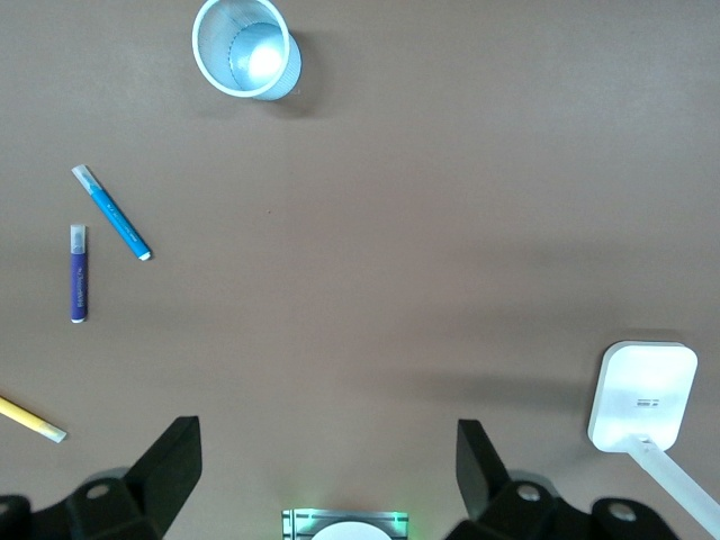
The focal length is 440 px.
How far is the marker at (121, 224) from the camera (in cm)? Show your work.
Real span ≈ 13.7 cm
Endpoints: (76, 165), (148, 259)
Span in pixels = √((148 − 76)² + (259 − 165)²) = 118 px
Depth = focal length × real span / span in pixels = 440 × 13.7 / 118 = 51.1 cm
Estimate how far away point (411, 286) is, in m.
0.56
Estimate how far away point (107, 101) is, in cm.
50.2
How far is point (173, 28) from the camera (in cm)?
48.0
